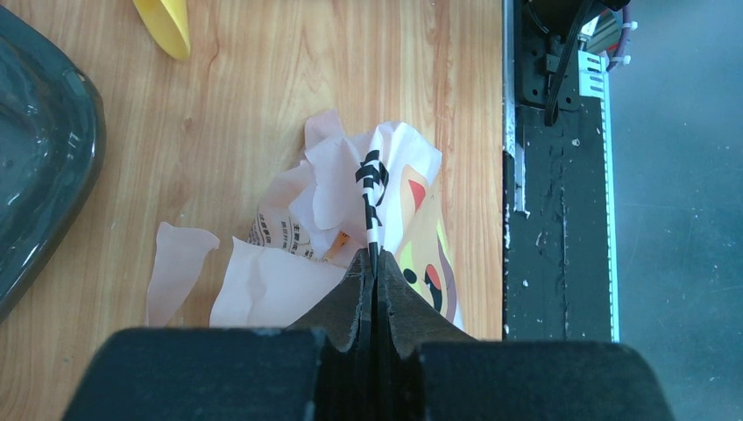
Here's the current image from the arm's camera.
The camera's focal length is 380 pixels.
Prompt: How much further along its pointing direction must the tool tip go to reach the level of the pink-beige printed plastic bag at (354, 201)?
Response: 1cm

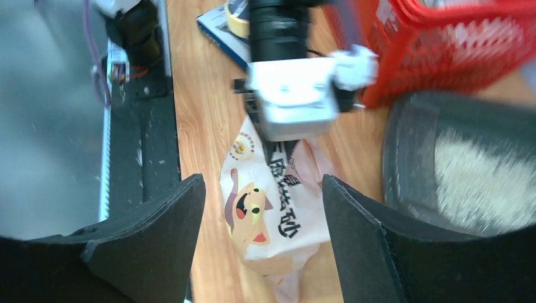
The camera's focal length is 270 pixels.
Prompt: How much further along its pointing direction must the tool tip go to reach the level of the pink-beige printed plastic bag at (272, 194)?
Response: 7cm

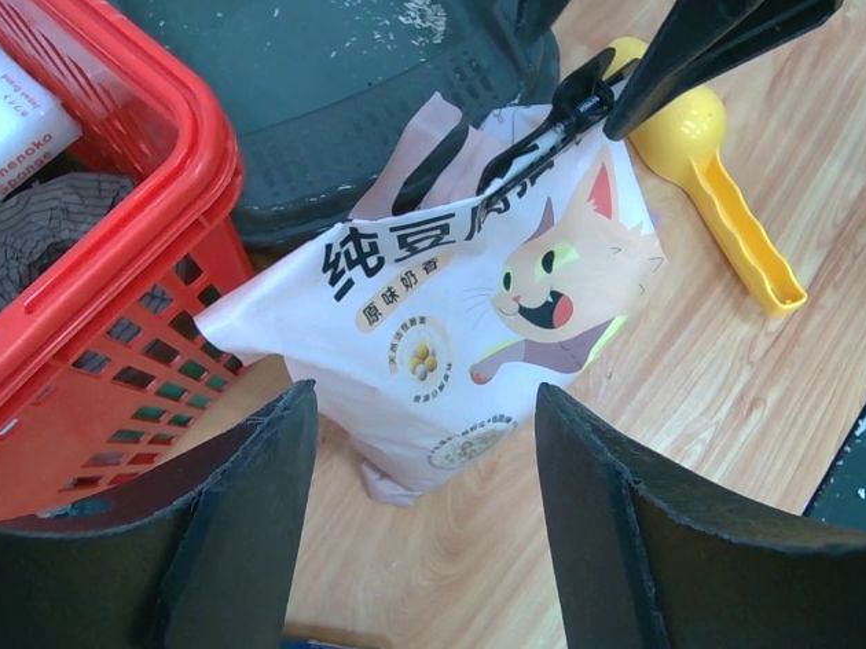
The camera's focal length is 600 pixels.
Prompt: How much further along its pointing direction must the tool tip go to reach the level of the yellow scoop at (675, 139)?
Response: 26cm

